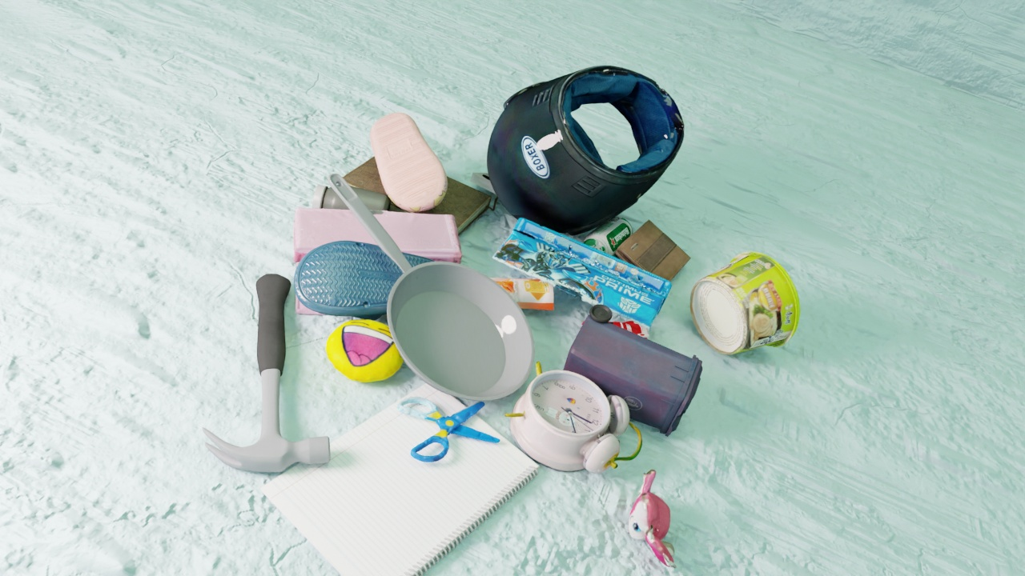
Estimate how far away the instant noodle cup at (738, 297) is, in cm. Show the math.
Opposite edges: (690, 303), (799, 303)
Actual size ≈ 16.0 cm
Size in the image = 799 - 690 = 109 px
Focal length ≈ 730 px
Distance = focal length * actual size / size in the image = 730 * 16.0 / 109 = 107.2 cm
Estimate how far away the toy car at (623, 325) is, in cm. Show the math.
Opposite edges: (586, 318), (648, 331)
Actual size ≈ 9.0 cm
Size in the image = sqrt((648 - 586)^2 + (331 - 318)^2) = 63 px
Distance = focal length * actual size / size in the image = 730 * 9.0 / 63 = 104.3 cm
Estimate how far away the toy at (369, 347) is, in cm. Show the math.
Opposite edges: (325, 349), (398, 350)
Actual size ≈ 8.8 cm
Size in the image = sqrt((398 - 325)^2 + (350 - 349)^2) = 73 px
Distance = focal length * actual size / size in the image = 730 * 8.8 / 73 = 88.0 cm
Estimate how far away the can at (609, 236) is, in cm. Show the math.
Opposite edges: (584, 243), (628, 221)
Actual size ≈ 8.1 cm
Size in the image = sqrt((628 - 584)^2 + (243 - 221)^2) = 49 px
Distance = focal length * actual size / size in the image = 730 * 8.1 / 49 = 120.7 cm
